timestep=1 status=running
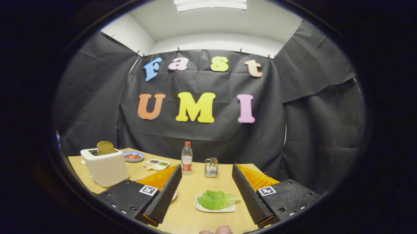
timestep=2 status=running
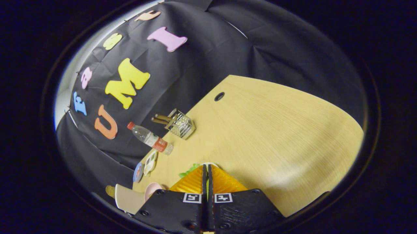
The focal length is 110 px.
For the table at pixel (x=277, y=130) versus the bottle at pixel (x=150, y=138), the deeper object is the bottle.
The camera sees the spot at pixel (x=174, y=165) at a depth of thirty-four centimetres.
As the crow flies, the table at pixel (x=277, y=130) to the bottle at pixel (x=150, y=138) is forty-four centimetres.
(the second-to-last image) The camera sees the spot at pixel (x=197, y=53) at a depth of one hundred three centimetres.
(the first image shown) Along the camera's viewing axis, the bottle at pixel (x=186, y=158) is fifty-four centimetres out.
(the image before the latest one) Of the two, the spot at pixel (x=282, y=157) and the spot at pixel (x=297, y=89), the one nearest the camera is the spot at pixel (x=297, y=89).
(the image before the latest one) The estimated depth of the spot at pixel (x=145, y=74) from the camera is one hundred centimetres.
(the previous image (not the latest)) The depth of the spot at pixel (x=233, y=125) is ninety-five centimetres.
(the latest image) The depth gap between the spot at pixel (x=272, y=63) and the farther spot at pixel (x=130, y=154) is twenty-five centimetres.
